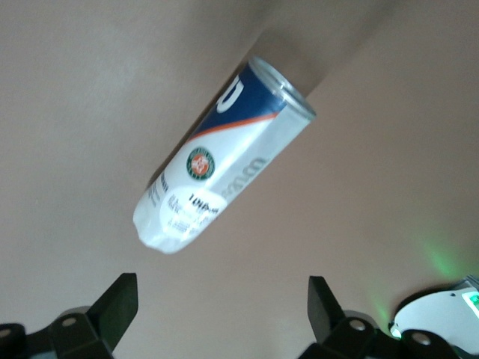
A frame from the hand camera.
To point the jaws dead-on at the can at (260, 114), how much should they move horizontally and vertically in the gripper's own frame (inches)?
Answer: right by 1.0, up by 4.3
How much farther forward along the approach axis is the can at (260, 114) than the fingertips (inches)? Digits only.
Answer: 2.8
